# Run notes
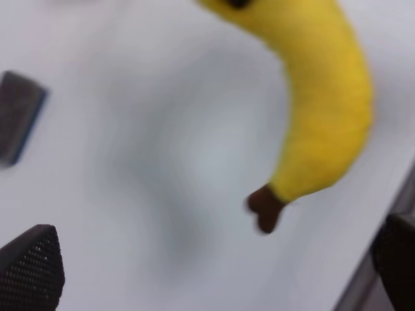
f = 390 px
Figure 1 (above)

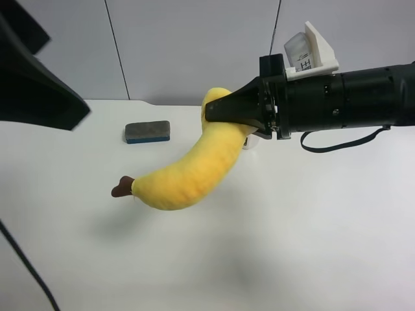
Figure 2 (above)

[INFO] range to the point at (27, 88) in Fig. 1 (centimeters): 48.7
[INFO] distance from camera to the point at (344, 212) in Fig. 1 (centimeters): 44.2
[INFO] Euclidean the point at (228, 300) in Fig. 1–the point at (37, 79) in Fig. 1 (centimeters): 35.3
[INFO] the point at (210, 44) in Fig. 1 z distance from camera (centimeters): 48.7
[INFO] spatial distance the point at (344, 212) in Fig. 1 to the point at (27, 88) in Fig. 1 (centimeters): 40.1
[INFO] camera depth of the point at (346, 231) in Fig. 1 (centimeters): 43.8
